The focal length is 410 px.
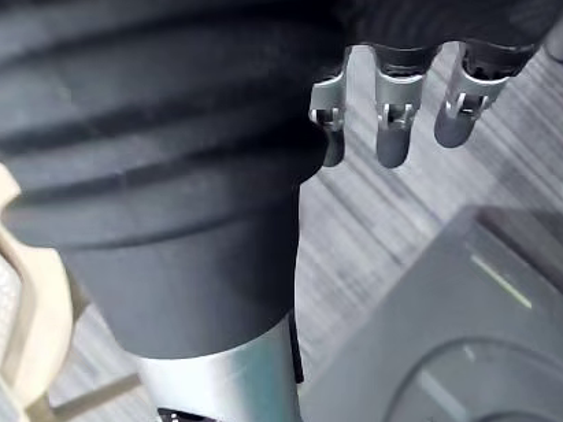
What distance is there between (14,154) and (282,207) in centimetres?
3.4

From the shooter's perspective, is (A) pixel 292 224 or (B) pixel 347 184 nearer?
(A) pixel 292 224

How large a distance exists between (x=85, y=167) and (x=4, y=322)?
57.0 centimetres

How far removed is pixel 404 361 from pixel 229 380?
28.8 cm

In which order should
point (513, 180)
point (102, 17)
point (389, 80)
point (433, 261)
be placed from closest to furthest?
point (102, 17), point (389, 80), point (433, 261), point (513, 180)

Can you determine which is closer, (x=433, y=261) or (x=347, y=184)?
(x=433, y=261)

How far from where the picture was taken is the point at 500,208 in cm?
60.5

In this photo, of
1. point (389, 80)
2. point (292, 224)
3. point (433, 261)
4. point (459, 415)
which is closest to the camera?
point (292, 224)

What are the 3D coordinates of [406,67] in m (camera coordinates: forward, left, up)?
(0.143, -0.043, 0.048)

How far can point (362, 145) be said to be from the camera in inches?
27.09

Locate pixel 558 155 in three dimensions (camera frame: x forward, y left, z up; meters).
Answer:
(0.554, -0.388, 0.078)

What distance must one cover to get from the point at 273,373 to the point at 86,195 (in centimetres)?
3.9

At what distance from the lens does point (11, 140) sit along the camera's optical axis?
54mm

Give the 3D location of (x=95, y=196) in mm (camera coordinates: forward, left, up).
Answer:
(55, 23, 2)

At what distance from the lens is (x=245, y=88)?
5.4 cm

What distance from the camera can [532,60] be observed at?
549mm

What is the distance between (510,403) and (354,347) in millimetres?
175

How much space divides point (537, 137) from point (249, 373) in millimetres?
631

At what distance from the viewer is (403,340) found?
1.084 feet

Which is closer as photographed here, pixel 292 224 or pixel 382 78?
pixel 292 224

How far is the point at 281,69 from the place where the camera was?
0.056 m

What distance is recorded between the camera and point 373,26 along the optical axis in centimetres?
8.2

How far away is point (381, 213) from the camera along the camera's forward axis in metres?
0.696
